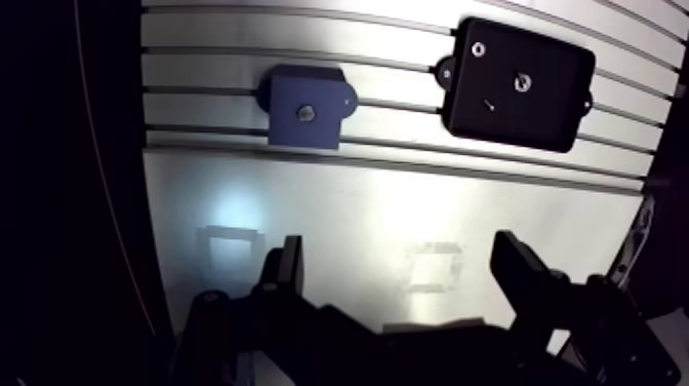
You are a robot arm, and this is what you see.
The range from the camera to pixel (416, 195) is 51.3 cm.
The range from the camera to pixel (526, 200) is 52.2 cm.
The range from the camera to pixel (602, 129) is 48.1 cm.
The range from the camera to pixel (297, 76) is 38.1 cm.
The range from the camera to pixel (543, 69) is 43.8 cm.
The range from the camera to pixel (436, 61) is 43.6 cm.
